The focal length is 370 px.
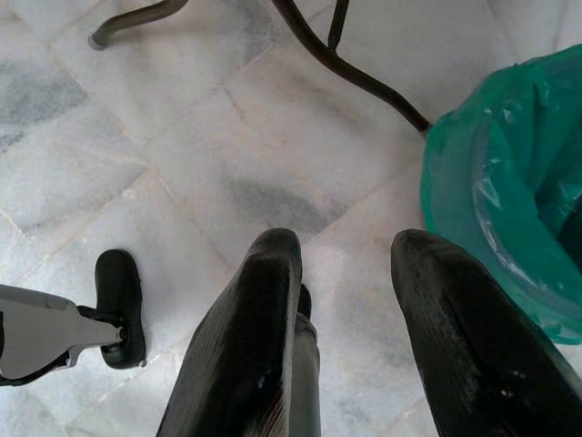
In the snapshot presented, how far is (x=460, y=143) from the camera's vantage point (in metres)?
0.393

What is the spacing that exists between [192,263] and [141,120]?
0.910 feet

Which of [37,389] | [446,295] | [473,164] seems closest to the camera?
[446,295]

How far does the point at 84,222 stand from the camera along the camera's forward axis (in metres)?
0.644

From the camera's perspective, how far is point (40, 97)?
0.675 metres

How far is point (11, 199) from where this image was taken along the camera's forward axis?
2.138 feet

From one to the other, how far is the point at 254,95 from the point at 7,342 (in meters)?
0.510

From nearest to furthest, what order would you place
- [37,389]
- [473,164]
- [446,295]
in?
[446,295], [473,164], [37,389]

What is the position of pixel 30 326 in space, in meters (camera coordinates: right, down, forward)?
(-0.273, 0.116, 0.382)

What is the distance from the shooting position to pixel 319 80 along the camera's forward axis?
0.674 meters

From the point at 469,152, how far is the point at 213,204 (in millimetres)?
422

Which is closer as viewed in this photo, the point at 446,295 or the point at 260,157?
the point at 446,295

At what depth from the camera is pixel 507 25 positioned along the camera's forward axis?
694 millimetres

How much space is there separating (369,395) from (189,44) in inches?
27.67

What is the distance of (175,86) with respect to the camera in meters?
0.674

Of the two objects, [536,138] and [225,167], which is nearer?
[536,138]

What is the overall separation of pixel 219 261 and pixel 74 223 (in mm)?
268

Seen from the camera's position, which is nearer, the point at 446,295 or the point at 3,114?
the point at 446,295

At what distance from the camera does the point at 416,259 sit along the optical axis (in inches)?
3.23

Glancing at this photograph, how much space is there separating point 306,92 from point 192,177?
0.848ft

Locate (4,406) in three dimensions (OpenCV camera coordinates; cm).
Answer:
(-48.4, 32.1, 61.8)

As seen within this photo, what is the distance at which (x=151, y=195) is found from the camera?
64.8 cm

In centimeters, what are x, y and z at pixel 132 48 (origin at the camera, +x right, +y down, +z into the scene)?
(-30.0, -31.3, 68.5)
